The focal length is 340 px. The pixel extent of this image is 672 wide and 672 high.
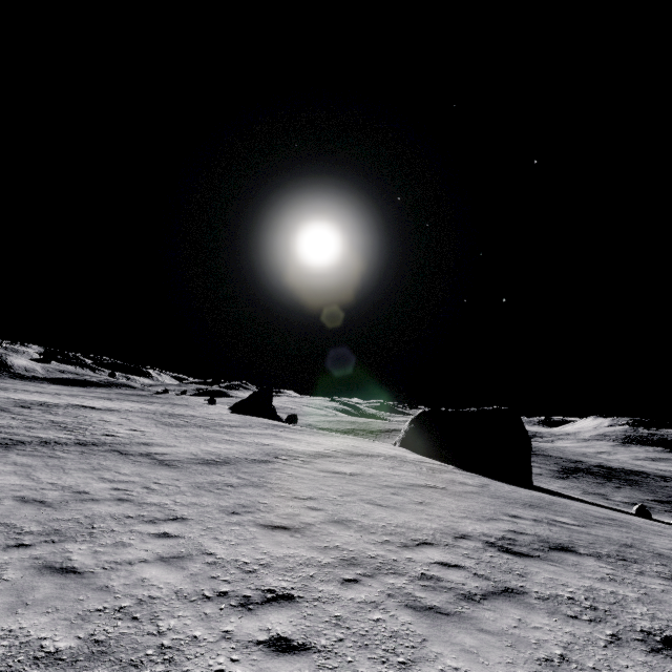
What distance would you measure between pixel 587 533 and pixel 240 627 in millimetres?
11057

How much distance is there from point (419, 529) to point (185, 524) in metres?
5.82

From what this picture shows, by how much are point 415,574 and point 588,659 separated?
264 cm

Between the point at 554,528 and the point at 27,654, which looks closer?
the point at 27,654

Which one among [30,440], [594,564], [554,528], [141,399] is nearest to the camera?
[594,564]

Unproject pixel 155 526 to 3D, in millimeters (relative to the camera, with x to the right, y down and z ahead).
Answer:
(-3959, 4190, 7387)

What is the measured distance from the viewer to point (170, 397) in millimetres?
69688

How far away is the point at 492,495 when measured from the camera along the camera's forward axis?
47.2 feet

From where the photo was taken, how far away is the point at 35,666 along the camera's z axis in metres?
3.43

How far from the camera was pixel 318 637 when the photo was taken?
14.0 ft

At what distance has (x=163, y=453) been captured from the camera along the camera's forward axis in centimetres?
1619

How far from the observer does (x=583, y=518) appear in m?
12.6

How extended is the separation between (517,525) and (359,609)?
7.67m

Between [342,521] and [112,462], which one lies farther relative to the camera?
[112,462]

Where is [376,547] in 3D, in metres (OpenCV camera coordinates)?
(0.89, 4.65, 7.39)

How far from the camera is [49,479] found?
10.2 metres

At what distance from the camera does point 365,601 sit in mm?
5230

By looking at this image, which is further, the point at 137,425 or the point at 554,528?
the point at 137,425

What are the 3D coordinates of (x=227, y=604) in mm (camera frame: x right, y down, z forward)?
(-1551, 3830, 4797)

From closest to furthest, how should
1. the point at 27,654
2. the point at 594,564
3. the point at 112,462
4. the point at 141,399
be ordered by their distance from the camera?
the point at 27,654, the point at 594,564, the point at 112,462, the point at 141,399

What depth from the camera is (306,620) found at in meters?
4.61

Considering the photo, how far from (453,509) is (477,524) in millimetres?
1352

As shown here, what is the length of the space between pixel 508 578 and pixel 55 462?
48.7 ft
